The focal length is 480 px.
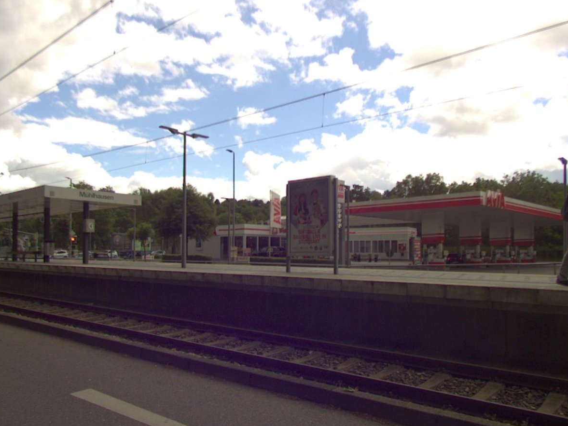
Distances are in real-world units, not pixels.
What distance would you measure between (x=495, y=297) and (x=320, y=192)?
18.2ft

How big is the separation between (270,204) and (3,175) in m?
23.0

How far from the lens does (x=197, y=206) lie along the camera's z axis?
4599 cm

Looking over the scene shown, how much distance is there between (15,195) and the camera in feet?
60.8

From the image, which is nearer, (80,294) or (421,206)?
(80,294)

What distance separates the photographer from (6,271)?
18.0 meters

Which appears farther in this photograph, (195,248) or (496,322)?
(195,248)

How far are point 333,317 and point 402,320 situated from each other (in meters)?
1.39

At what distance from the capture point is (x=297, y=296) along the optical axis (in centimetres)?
965

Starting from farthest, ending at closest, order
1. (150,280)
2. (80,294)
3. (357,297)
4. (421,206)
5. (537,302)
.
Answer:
(421,206) → (80,294) → (150,280) → (357,297) → (537,302)

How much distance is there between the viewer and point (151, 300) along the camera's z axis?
41.9 ft

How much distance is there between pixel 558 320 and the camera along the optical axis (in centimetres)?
677

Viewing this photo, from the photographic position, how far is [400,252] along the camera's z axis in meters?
72.8

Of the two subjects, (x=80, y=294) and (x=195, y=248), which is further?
(x=195, y=248)

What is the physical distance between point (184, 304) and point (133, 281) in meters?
1.57

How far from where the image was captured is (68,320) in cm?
996

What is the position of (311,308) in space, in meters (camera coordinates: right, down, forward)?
(0.54, 1.81, 9.39)

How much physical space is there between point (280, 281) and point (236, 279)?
117 centimetres

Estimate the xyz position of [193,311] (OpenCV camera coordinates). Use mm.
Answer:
(-2225, 2342, 11603)

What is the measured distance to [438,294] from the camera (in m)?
7.16

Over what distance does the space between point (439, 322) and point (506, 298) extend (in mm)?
1457

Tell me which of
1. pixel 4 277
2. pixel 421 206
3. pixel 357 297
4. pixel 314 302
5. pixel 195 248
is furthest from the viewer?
pixel 195 248

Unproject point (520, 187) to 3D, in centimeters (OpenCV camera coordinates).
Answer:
(3899, -401, 8229)
